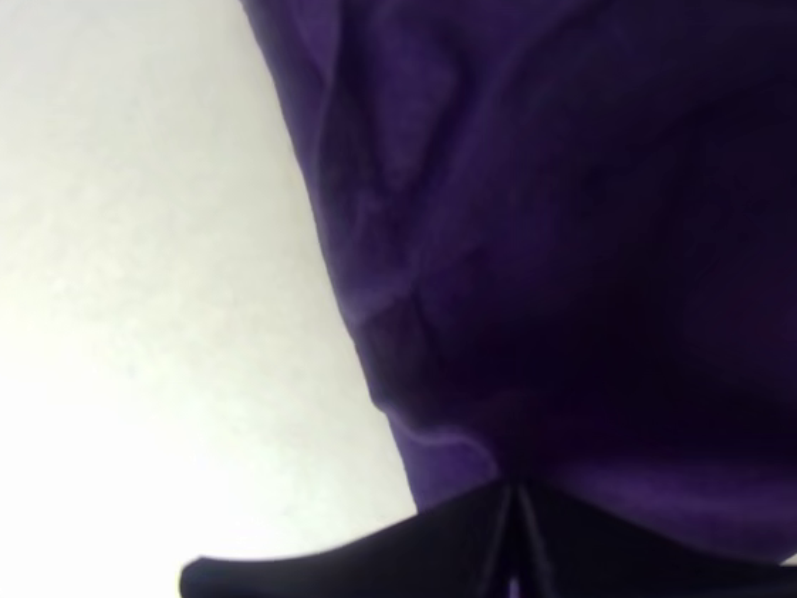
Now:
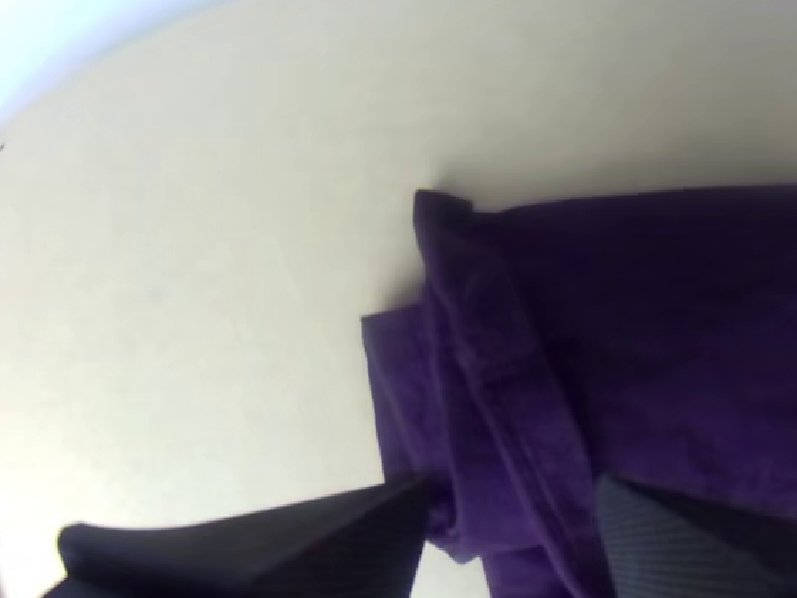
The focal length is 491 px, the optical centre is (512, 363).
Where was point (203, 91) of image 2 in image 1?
out of view
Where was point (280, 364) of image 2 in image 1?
[172, 23]
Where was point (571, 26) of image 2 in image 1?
out of view
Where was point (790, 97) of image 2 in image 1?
out of view
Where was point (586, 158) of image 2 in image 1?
out of view
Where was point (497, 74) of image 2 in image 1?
out of view
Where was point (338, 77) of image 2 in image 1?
out of view
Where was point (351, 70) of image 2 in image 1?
out of view
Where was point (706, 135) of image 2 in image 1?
out of view
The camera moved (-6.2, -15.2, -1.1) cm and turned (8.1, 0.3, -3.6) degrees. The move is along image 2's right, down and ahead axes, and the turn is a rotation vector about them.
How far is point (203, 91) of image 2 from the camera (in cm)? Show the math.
Same point in image 1: out of view, so can't triangulate
Depth by eye ~ 19.4 cm
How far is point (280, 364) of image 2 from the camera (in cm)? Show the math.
Same point in image 1: (172, 23)
Lens distortion: too large to triangulate
Depth by eye ~ 18.2 cm
